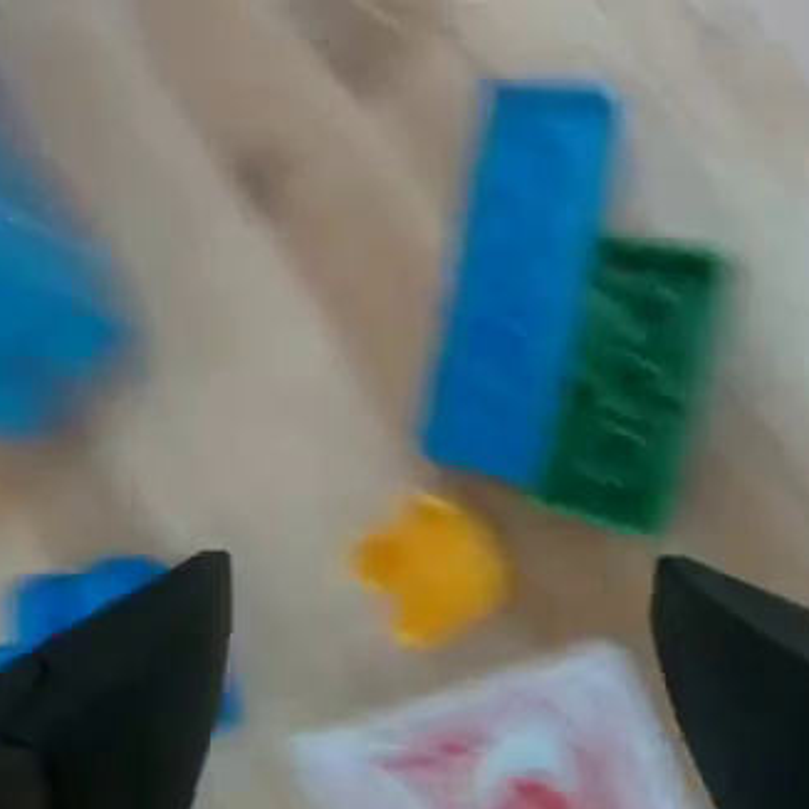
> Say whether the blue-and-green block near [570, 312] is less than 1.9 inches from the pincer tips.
no
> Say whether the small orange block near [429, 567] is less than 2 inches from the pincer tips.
no
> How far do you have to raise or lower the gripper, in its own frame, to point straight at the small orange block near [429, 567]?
down 1.8 inches
